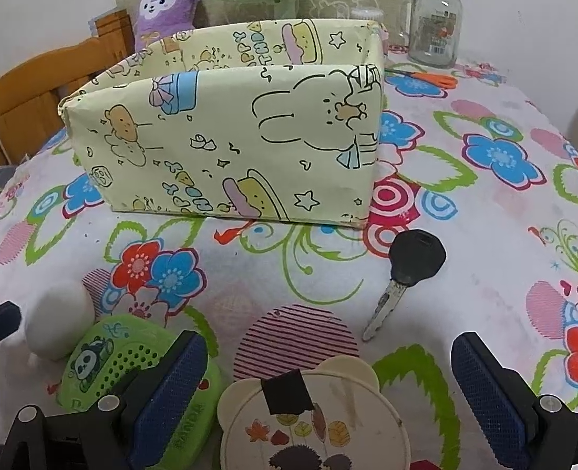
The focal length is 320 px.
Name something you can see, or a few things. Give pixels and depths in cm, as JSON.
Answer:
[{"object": "black-headed key", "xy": [405, 281], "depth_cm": 15.9}, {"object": "yellow cartoon-print open box", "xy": [231, 139], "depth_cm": 15.5}, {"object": "purple plush", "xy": [163, 4], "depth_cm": 43.9}, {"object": "green panda case", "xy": [121, 359], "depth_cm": 13.8}]

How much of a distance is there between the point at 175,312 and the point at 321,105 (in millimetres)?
127

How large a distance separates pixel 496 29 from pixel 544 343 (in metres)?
0.618

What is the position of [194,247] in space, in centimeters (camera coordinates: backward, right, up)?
(-19.4, -5.8, -0.7)

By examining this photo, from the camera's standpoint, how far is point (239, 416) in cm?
11.6

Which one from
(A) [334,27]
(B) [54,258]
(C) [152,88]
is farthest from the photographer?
(A) [334,27]

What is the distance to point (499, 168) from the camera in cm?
22.3

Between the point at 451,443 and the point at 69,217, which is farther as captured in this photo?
the point at 69,217

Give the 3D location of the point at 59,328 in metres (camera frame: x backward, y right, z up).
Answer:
(-0.144, -0.132, -0.050)

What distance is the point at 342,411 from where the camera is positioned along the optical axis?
0.112m

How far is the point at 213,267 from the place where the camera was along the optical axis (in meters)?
0.182

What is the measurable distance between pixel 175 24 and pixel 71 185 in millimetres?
369

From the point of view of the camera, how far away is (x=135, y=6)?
509 millimetres

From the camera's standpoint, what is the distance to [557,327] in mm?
125

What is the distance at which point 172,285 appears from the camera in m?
0.178

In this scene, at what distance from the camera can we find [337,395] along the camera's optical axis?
11.7 cm

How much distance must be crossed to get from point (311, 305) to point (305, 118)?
0.295 feet

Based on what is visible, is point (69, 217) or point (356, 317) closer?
point (356, 317)
